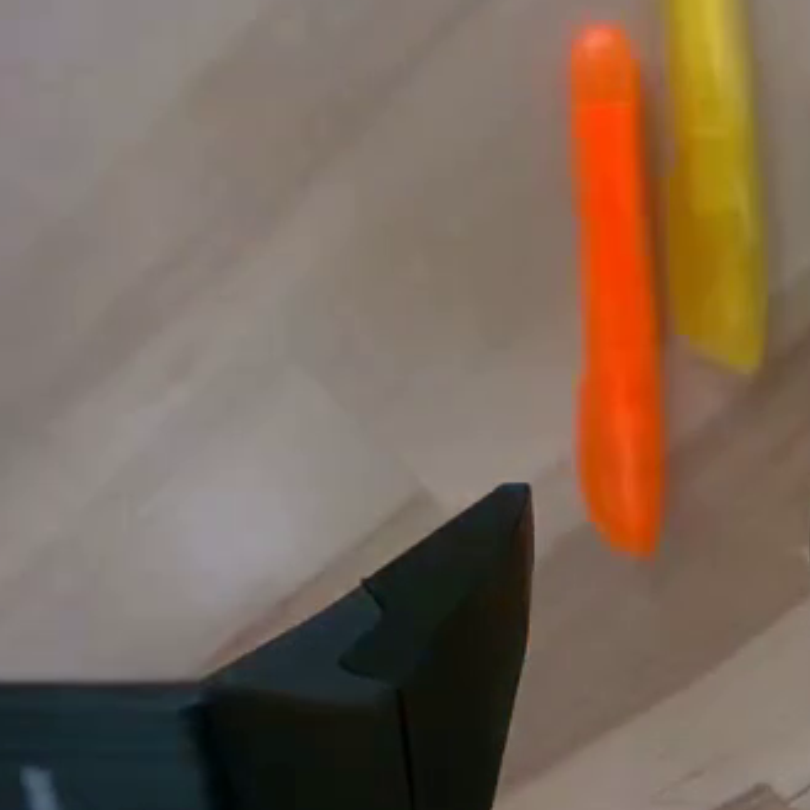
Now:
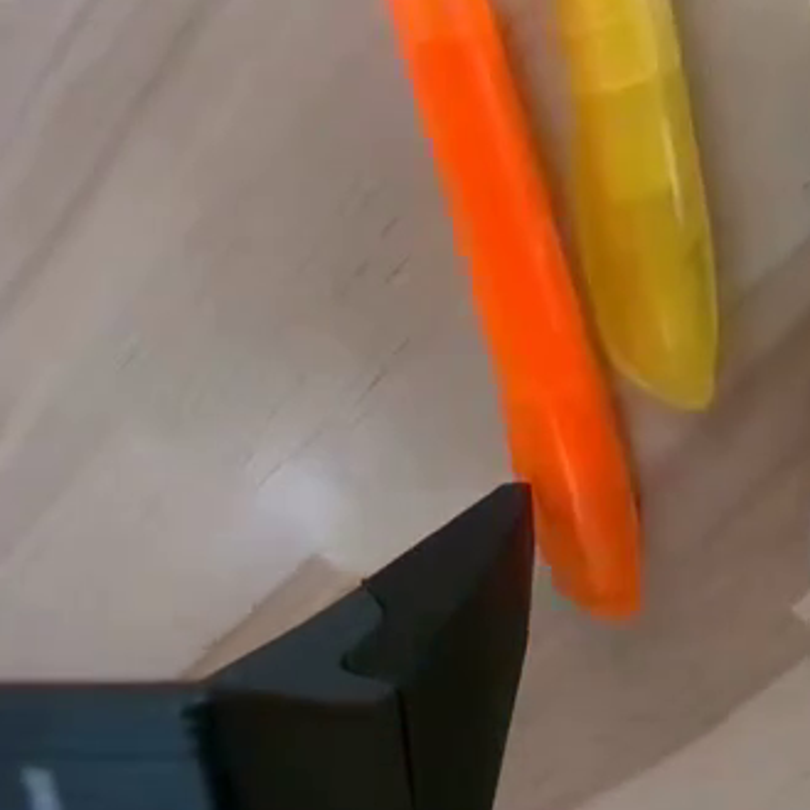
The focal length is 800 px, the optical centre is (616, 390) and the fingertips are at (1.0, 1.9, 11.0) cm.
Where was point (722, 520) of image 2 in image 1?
[749, 475]
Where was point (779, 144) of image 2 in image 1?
out of view
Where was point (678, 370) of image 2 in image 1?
[733, 346]
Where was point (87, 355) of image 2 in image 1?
[264, 325]
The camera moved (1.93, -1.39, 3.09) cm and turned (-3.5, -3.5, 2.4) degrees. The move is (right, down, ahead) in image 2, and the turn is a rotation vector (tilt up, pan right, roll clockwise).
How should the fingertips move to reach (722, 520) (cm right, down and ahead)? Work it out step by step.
Match in image 1: (749, 475)
Lens distortion: small
Without the rotation = (749, 475) rotated by (3.5, 3.5, -2.4) degrees = (802, 420)
Parallax in y = 420 − 520 = -100 px
Pixels from centre = 420 − 390 = 30 px
Depth = (focal length × move down − pixels from centre × move ahead) ÷ parallax = (800 × (-1.39) − 30 × 3.09) ÷ (-100) = (-1112 − 92.7) ÷ (-100) = -1204.7 ÷ (-100) = 12.0 cm
Right of the camera = (x − centre x) × depth ÷ focal length = (722 − 616) × 12.0 ÷ 800 = 1.6 cm
Down from the camera = (y − centre y) × depth ÷ focal length = (520 − 390) × 12.0 ÷ 800 = 1.9 cm
From the fingertips = (right, down, depth) − fingertips = (1.6, 1.9, 12.0) − (1.0, 1.9, 11.0) = (0.6, 0.0, 1.0) cm
Would the fingertips close on that exact spot? maybe
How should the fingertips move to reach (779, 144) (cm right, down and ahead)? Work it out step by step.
Match in image 1: out of view, so can't triangulate
Depth by eye ≈ 9.6 cm
Right of the camera = (x − centre x) × depth ÷ focal length = (779 − 616) × 9.6 ÷ 800 = 2.0 cm
Down from the camera = (y − centre y) × depth ÷ focal length = (144 − 390) × 9.6 ÷ 800 = -3.0 cm
From the fingertips = (right, down, depth) − fingertips = (2.0, -3.0, 9.6) − (1.0, 1.9, 11.0) = (1.0, -4.9, -1.4) cm
Would the fingertips close on that exact spot? no
